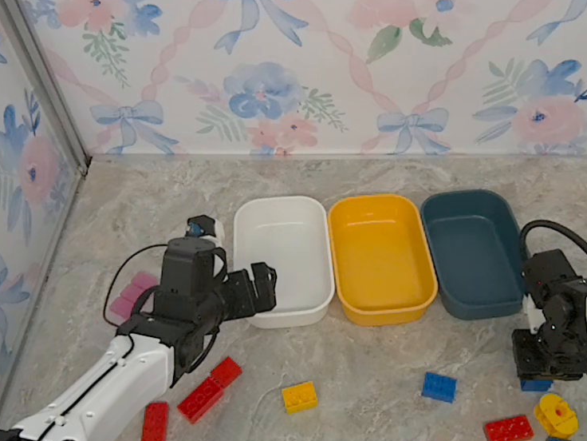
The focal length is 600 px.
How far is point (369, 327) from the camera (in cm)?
98.6
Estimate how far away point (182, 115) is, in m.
1.19
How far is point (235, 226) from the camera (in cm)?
104.2
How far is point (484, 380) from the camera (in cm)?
93.4
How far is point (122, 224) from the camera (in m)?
1.13
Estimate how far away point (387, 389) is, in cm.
92.0
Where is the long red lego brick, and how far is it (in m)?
(228, 371), 0.936 m
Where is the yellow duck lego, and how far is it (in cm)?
(553, 412), 87.3 cm
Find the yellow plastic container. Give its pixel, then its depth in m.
(386, 276), 1.038 m
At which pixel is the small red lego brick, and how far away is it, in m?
(155, 435), 0.874 m
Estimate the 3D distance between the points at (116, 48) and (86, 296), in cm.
44.2
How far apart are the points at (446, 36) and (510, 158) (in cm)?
31.9
